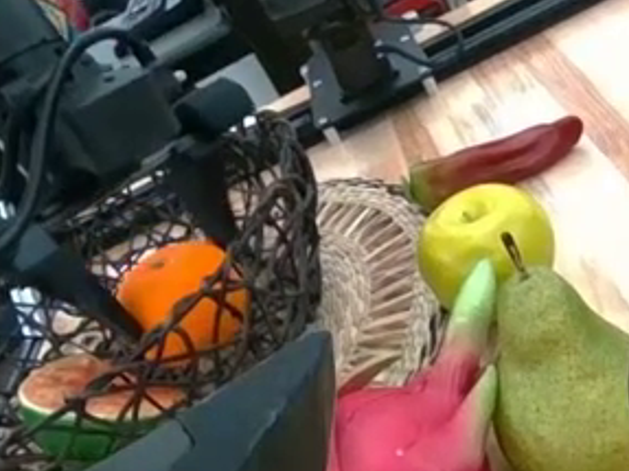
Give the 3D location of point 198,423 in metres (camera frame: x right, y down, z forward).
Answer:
(-0.012, 0.020, 0.080)

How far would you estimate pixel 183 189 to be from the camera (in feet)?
1.420

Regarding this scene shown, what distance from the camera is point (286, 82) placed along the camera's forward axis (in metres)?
1.129

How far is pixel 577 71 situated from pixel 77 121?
1.360 feet

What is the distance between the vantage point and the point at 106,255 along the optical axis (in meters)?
0.740

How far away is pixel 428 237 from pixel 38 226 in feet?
0.642

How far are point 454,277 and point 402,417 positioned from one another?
110mm

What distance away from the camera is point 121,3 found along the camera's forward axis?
1.944m

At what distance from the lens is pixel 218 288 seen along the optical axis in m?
0.355

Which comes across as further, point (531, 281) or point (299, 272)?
point (299, 272)

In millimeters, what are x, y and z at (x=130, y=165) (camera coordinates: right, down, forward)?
(-87, -34, 365)

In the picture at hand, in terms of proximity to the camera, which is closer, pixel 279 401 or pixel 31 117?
pixel 279 401

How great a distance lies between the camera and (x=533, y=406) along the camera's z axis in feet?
0.887

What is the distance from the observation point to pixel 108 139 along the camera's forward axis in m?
0.354

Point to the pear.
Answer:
(559,388)

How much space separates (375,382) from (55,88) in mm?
221

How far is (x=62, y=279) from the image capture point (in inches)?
14.82

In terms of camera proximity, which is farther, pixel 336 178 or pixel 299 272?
pixel 336 178
